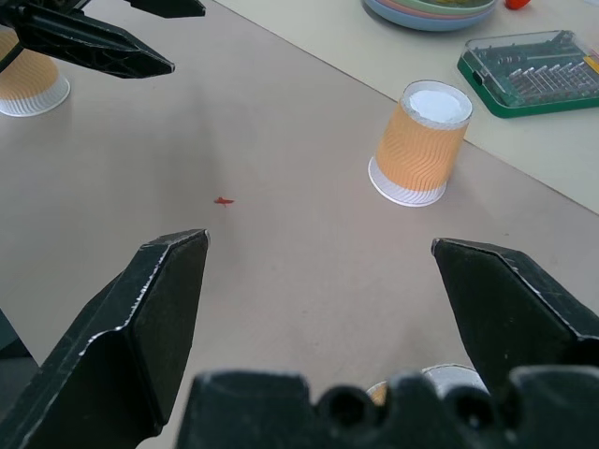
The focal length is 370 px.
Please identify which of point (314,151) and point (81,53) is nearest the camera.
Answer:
point (81,53)
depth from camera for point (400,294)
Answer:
about 10.8 inches
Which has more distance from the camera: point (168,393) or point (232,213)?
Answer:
point (232,213)
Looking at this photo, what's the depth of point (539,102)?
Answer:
about 15.5 inches
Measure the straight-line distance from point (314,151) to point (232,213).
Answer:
about 4.2 inches
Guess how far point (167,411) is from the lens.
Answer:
about 2.7 inches
